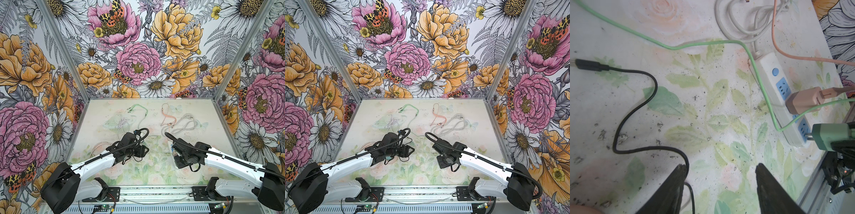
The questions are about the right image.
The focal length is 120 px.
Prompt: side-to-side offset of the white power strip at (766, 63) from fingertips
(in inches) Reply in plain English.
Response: Lining my fingers up with the white power strip at (766, 63) takes a sideways move of 3.3 in to the right.

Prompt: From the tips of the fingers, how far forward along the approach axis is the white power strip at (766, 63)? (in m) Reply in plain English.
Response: Counting only the direction the gripper points, the white power strip at (766, 63) is ahead of the jaw tips by 0.162 m.

